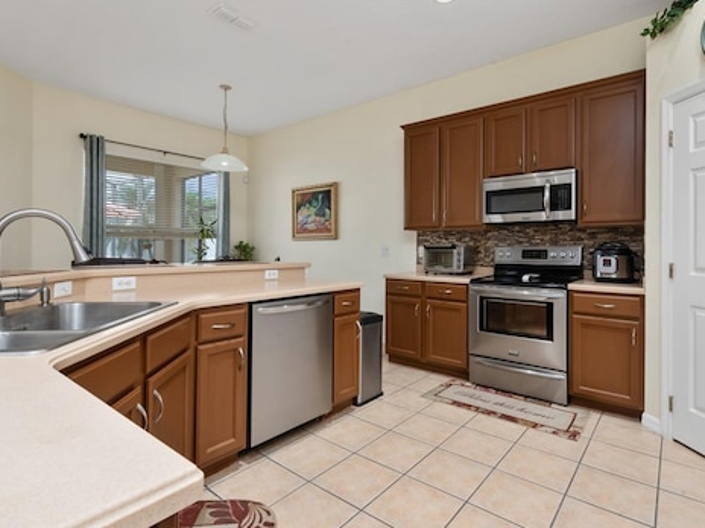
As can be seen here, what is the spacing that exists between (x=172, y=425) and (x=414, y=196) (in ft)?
9.08

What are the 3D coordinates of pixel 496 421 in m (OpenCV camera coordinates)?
(0.95, 1.02, 2.59)

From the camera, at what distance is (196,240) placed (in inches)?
221

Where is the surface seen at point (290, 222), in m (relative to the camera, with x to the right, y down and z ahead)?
(-0.83, -0.59, 5.48)

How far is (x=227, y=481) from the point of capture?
2.03 meters

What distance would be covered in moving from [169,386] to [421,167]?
2818 millimetres

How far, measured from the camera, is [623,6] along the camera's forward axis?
2573mm

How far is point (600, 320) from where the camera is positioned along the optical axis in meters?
2.58

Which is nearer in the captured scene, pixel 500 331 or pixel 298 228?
pixel 500 331

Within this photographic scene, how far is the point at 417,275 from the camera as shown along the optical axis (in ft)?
12.1

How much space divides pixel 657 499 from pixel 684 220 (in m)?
1.46

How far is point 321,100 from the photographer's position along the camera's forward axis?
4504 mm

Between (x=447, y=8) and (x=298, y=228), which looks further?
(x=298, y=228)

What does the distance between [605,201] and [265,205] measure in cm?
444

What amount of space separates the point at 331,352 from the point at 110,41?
3.10 m

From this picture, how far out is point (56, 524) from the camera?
1.47 feet

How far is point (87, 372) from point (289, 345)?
1201 mm

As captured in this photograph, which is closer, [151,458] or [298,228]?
[151,458]

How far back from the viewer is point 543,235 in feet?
10.7

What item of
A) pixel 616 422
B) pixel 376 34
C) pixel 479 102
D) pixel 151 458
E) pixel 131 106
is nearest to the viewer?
pixel 151 458

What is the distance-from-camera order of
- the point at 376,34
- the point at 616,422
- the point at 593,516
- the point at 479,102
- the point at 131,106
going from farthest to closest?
the point at 131,106
the point at 479,102
the point at 376,34
the point at 616,422
the point at 593,516

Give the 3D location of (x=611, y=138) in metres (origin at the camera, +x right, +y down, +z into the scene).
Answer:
(1.83, -0.89, 2.64)

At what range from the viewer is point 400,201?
419 cm
